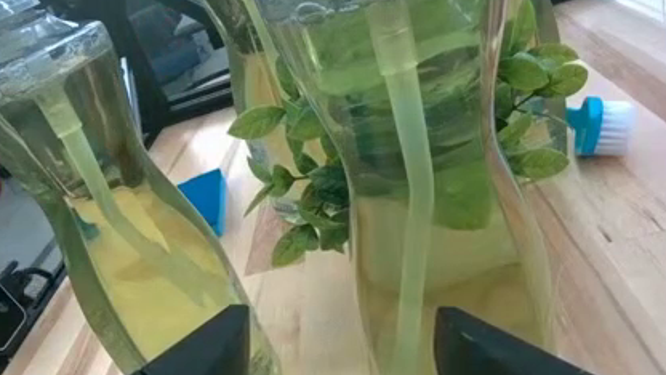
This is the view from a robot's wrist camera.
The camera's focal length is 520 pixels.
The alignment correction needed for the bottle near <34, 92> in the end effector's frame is 9.4 cm left and 4.0 cm up.
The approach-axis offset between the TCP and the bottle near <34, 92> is 7.6 cm.
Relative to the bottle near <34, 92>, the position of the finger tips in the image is lower.
